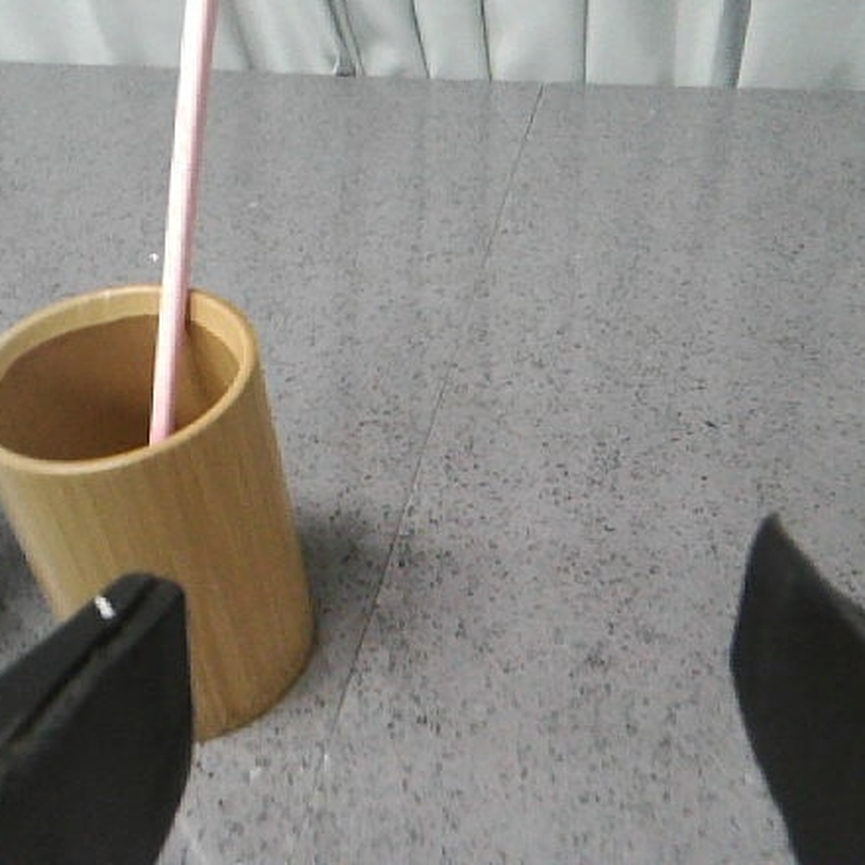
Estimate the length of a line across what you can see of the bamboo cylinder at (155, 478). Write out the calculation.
Real span ≈ 15.0 cm
Edge pixels: (70, 299), (266, 708)
Span in pixels = √((266 − 70)² + (708 − 299)²) = 454 px
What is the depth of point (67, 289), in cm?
54.5
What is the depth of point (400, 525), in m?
0.40
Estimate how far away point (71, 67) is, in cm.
79.6
